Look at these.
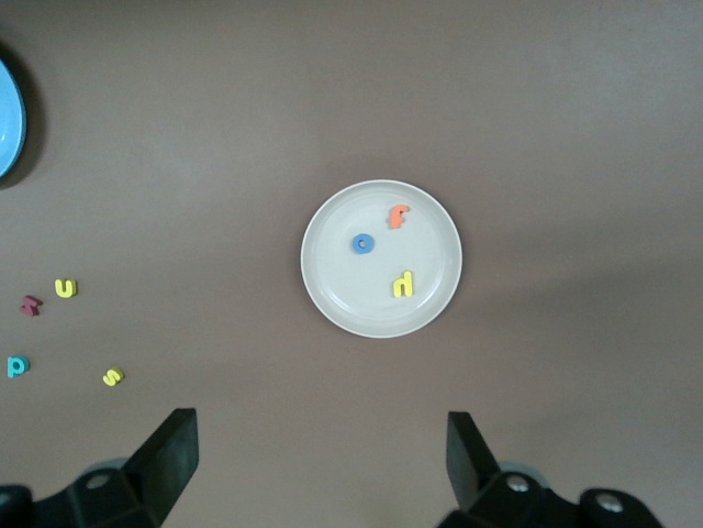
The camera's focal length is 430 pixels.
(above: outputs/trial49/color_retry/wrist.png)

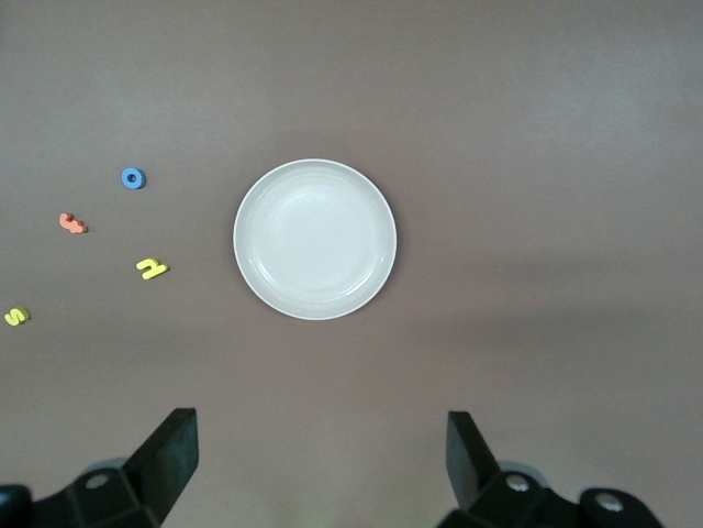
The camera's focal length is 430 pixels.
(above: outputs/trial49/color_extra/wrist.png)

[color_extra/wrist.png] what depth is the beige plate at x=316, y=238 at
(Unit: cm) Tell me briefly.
53.8 centimeters, roughly.
